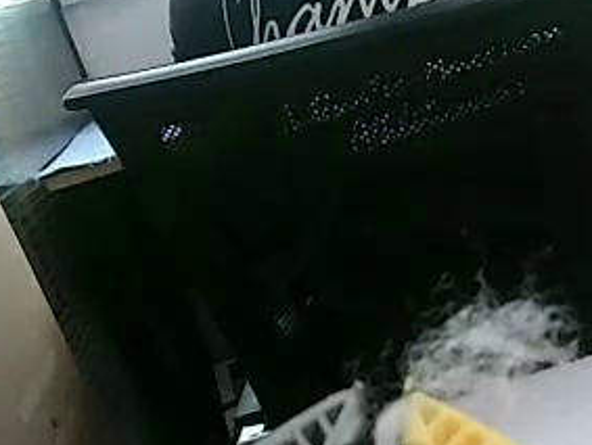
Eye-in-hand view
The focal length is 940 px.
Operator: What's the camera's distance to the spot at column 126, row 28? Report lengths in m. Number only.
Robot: 2.07
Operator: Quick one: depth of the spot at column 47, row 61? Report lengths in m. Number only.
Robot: 1.92
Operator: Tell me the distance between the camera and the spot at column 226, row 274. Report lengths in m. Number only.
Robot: 0.62
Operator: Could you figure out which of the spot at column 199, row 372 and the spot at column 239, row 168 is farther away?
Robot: spot at column 199, row 372
